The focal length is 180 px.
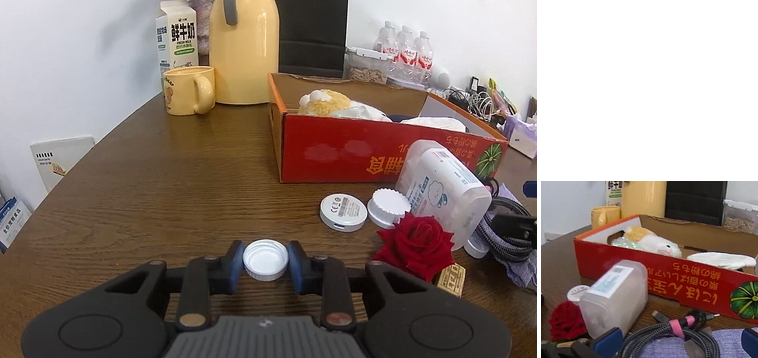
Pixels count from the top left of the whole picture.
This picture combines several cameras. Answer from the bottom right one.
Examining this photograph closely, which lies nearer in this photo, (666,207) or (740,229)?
(740,229)

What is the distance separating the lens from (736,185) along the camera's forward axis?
22.79 inches

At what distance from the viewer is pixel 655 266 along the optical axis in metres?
0.240

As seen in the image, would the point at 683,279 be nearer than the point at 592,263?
Yes

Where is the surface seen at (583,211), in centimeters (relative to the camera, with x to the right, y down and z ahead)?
(-39.4, -34.1, 98.7)

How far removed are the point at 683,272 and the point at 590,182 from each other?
2.970 ft

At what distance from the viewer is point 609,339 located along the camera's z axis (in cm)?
10.8

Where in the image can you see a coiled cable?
[667,345]

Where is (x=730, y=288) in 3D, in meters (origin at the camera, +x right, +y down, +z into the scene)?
(0.098, 0.022, 0.206)

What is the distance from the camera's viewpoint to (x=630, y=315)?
198mm

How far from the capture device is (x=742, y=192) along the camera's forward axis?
0.578 metres

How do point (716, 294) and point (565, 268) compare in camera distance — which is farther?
point (565, 268)

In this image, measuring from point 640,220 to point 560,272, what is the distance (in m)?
0.245

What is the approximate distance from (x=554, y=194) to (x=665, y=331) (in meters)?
1.265

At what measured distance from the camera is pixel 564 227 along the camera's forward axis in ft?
3.706

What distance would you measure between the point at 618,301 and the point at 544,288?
0.201 m

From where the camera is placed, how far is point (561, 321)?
18.3 cm

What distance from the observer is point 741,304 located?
8.19 inches
